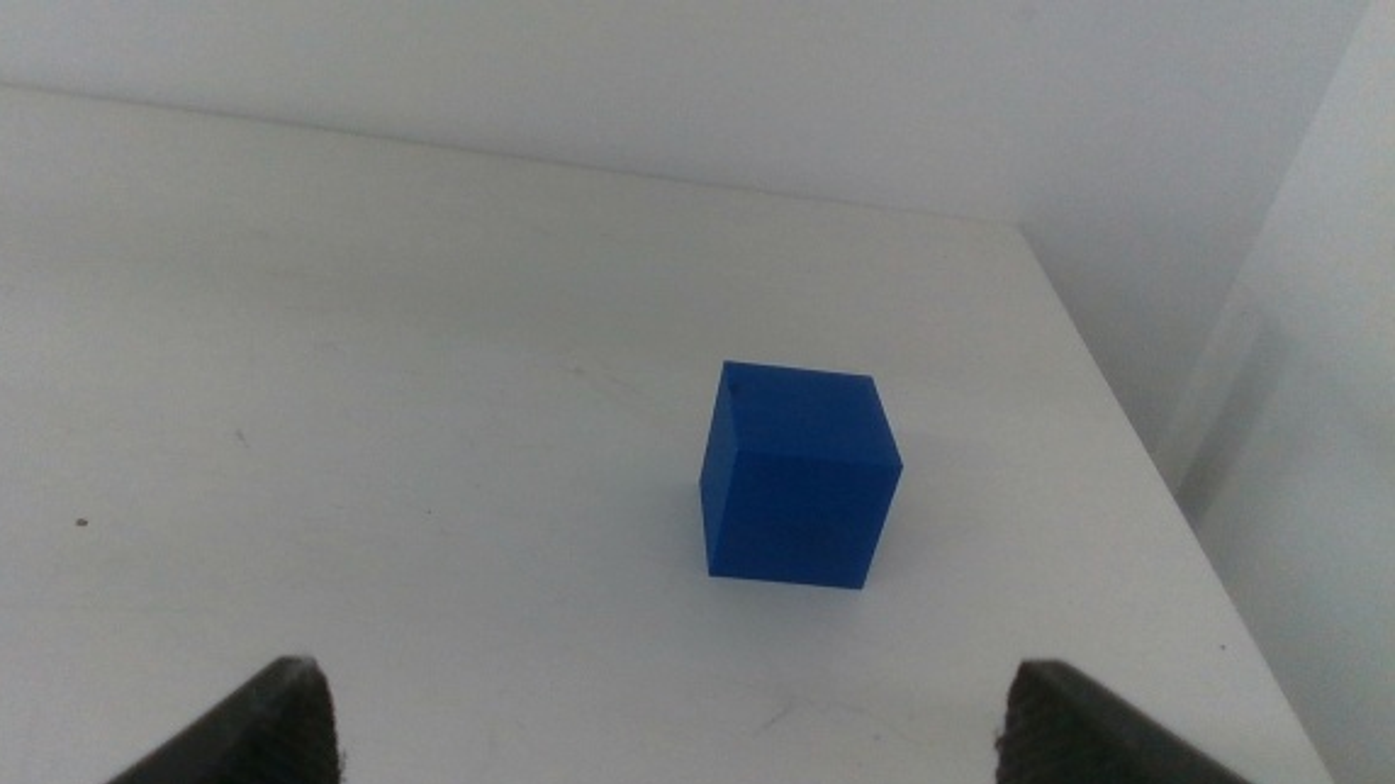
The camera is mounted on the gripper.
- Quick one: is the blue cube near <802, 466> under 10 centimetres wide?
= Yes.
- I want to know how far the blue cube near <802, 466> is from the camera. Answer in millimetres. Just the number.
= 329
